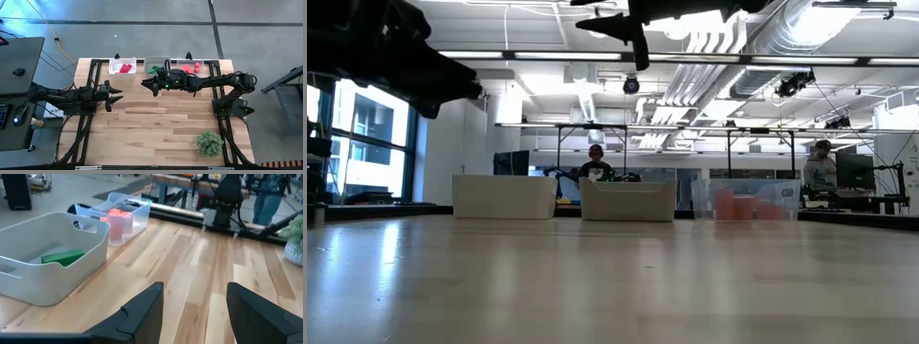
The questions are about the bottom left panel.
Q: Which side of the fingers is the green block at (x=61, y=256) on, and how far over?
A: left by 22.9 cm
Q: whats the distance to the grey bin at (x=33, y=257) from the gripper fingers
A: approximately 43.7 cm
Q: How much farther forward along the gripper's pointing direction is the green block at (x=61, y=256) than the fingertips?
A: approximately 27.2 cm
